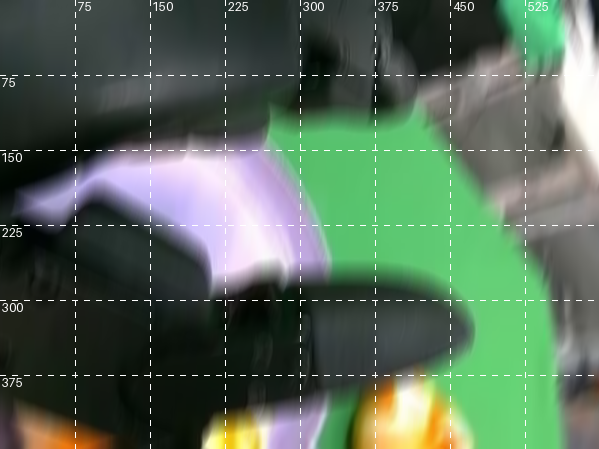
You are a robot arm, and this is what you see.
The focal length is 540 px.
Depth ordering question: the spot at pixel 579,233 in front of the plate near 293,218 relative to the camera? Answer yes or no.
no

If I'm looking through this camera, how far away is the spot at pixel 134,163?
around 24.9 cm

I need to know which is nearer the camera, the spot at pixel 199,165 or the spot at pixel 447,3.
the spot at pixel 199,165

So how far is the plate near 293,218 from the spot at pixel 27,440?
around 17.2 cm

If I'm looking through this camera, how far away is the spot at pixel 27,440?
around 16.8 cm

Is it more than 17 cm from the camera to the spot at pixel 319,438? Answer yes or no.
yes

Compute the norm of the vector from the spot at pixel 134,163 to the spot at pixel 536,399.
around 47.8 cm

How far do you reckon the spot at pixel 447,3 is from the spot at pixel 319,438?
around 80.0 cm

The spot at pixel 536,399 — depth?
around 53.6 cm

